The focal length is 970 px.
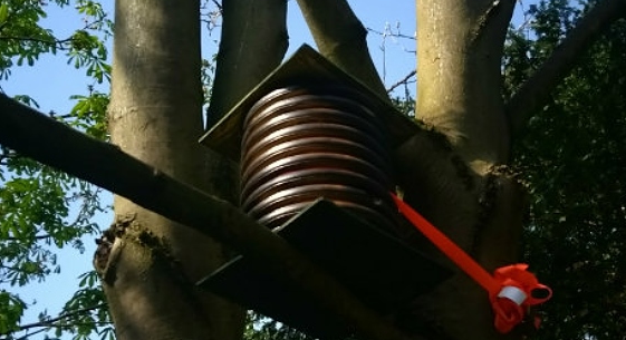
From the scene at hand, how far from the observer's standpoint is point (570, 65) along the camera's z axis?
145 inches

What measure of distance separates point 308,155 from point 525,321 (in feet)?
2.77

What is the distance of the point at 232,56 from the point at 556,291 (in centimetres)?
240

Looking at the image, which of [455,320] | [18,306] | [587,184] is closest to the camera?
[455,320]

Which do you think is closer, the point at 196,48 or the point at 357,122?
the point at 357,122

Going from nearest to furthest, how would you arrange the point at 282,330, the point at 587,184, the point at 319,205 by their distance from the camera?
the point at 319,205, the point at 587,184, the point at 282,330

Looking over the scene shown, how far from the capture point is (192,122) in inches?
131

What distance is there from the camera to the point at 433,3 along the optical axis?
12.2 feet

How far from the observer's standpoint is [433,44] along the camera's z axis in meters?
3.61

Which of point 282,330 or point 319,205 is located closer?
point 319,205

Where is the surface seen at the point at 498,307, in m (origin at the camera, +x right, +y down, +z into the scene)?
(0.55, 0.41, 2.87)

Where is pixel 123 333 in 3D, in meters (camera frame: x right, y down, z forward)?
(-0.58, 0.50, 2.96)

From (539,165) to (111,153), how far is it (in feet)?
9.79

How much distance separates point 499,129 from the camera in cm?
342

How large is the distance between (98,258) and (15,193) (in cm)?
477

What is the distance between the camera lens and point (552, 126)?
482 cm

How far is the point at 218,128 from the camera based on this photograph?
10.3 ft

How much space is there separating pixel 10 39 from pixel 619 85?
538 centimetres

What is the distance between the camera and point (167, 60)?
11.2 ft

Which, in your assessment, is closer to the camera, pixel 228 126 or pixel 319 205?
pixel 319 205

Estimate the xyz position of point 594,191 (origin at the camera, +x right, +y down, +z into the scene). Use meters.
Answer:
(1.47, 0.11, 5.05)

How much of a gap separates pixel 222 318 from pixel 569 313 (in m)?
2.85

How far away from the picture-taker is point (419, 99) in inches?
141
